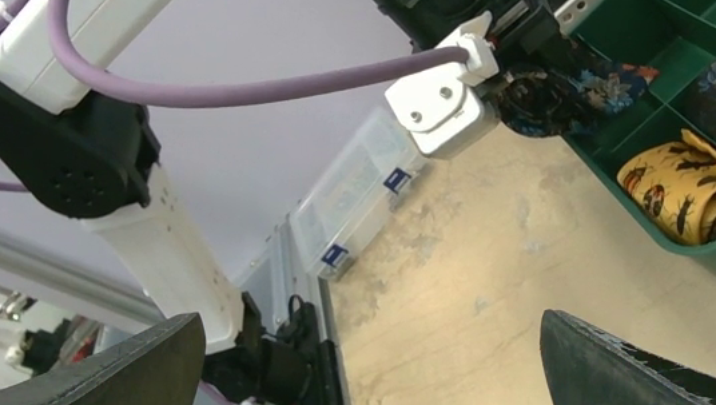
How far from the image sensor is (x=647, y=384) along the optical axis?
8.8cm

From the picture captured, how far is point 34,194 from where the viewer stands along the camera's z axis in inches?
16.02

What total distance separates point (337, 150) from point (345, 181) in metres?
0.123

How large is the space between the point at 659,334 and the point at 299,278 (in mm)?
493

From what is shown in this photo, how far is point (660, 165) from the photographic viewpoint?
0.347 meters

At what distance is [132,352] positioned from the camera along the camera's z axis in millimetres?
108

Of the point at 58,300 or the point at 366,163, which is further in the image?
the point at 58,300

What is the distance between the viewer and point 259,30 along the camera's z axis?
2.343ft

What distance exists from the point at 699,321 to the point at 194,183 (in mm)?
666

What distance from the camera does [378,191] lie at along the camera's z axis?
0.673m

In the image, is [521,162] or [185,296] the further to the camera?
[521,162]

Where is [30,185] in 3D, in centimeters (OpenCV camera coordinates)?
(-22.5, -1.2, 40.2)

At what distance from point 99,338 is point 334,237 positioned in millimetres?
1101

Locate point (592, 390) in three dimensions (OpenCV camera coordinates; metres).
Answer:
(0.044, 0.035, 0.109)

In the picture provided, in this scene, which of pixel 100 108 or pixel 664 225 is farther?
pixel 100 108

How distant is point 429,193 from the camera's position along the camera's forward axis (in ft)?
2.173

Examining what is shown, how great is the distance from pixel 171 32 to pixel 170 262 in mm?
340

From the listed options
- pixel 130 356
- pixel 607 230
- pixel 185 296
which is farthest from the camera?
pixel 185 296

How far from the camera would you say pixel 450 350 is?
530mm

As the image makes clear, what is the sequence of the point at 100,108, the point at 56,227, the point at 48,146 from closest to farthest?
the point at 48,146 < the point at 100,108 < the point at 56,227

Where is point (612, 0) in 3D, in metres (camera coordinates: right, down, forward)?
(0.204, -0.162, 0.450)

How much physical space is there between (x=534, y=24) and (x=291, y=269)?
1.901ft

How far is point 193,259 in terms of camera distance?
0.500m
